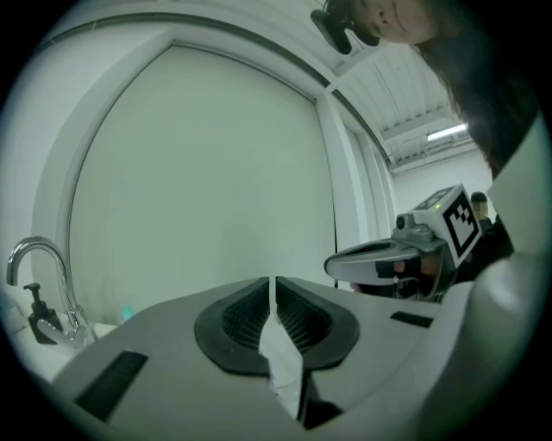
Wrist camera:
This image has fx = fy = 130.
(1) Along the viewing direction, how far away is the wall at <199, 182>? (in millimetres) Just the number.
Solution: 470
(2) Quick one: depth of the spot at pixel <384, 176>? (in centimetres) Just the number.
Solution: 200
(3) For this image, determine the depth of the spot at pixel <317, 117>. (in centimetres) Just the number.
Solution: 113
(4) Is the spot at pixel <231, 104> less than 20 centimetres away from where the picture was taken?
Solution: Nope.
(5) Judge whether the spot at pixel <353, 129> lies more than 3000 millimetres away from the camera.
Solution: Nope.
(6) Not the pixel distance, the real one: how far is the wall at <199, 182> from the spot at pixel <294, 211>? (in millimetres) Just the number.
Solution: 506
